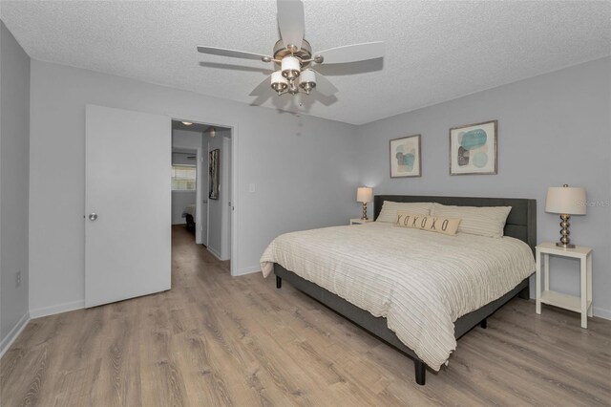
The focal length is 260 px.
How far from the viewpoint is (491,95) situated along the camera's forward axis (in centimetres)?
318

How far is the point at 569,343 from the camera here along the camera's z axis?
2.03 meters

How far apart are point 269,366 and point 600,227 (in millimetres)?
3266

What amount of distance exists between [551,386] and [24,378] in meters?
3.28

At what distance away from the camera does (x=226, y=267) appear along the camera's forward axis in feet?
13.4

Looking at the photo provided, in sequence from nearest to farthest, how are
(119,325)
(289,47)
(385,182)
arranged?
(289,47), (119,325), (385,182)

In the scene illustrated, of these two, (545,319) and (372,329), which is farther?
(545,319)

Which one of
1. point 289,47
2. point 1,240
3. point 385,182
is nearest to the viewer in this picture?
point 289,47

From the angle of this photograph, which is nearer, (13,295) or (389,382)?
(389,382)

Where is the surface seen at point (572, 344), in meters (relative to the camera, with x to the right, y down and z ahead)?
(2.07, 1.09, 2.01)

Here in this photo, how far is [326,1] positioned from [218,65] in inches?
54.1

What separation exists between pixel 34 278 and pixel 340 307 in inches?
113

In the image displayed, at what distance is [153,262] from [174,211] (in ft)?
21.5

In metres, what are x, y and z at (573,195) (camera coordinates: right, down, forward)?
(2.46, -0.07, 2.38)

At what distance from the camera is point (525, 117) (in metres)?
2.92

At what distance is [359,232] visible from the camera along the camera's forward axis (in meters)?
3.12

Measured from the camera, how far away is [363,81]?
9.84 feet

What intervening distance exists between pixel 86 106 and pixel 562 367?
178 inches

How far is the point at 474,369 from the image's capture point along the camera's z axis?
5.74 ft

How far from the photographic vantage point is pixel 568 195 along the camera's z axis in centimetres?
239

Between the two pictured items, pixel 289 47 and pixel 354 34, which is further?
pixel 354 34

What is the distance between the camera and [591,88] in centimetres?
250

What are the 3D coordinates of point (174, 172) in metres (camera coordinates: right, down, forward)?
(-4.55, -1.08, 8.98)
